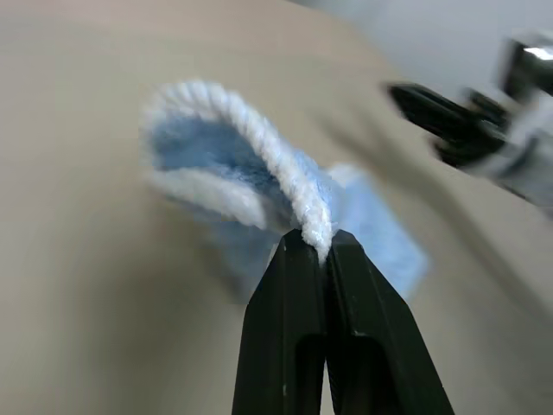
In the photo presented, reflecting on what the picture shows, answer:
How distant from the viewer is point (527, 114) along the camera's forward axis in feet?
0.88

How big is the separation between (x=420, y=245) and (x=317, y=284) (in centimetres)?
31.0

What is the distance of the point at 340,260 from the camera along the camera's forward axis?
0.07 metres

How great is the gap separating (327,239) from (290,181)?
0.02 metres

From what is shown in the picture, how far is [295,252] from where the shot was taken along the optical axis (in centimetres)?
7.4

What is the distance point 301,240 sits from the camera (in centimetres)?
7.8

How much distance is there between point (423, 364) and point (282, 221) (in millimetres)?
49

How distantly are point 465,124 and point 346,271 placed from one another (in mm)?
281

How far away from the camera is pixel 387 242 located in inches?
12.02

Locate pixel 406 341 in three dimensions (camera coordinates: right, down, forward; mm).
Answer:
(23, 24, 61)

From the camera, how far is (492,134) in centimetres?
28.2

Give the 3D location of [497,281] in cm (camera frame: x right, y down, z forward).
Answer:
(24.7, 8.2, 37.8)

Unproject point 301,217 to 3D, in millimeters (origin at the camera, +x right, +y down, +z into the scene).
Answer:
(6, 2, 82)

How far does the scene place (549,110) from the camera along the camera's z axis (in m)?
0.26

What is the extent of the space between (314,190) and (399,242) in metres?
0.26

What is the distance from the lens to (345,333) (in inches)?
2.43

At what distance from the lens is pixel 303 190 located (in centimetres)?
8.5
